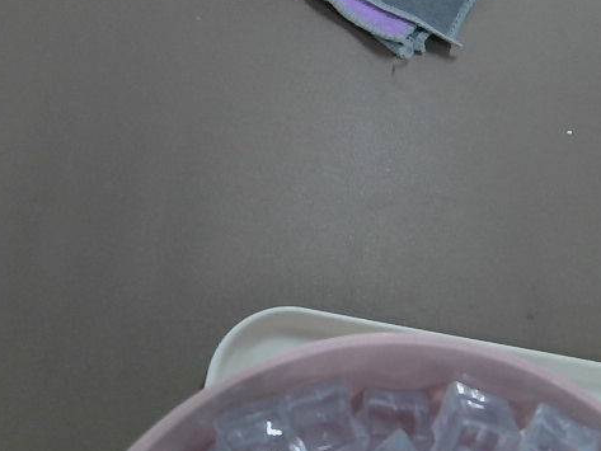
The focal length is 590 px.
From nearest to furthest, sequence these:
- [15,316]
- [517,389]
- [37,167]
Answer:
[517,389] → [15,316] → [37,167]

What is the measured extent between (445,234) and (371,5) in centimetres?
14.8

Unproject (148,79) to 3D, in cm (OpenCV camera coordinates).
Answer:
(-8.0, -7.7, 31.4)

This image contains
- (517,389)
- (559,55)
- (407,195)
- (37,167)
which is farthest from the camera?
(559,55)

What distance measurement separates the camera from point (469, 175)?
0.316 meters

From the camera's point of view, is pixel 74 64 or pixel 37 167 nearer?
pixel 37 167

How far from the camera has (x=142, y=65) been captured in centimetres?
31.7

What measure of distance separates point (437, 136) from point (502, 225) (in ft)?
0.199

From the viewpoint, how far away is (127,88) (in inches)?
12.18

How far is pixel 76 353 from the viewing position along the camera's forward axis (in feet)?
0.810

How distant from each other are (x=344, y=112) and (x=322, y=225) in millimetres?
71

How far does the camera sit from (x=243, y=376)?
8.22 inches

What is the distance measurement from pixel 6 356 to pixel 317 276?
0.447 ft

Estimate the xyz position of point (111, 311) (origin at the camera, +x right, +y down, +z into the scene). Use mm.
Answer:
(-82, 38, 257)

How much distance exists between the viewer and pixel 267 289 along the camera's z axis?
271mm

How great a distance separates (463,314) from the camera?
0.916ft

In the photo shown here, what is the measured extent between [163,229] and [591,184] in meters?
0.233

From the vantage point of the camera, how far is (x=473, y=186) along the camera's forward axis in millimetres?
313

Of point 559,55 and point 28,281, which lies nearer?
point 28,281

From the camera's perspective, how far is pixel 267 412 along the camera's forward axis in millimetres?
197

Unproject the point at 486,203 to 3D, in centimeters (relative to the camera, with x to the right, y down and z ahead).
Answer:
(9.8, -1.1, 30.9)

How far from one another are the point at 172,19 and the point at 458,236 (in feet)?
0.647

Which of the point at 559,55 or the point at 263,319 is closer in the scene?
the point at 263,319
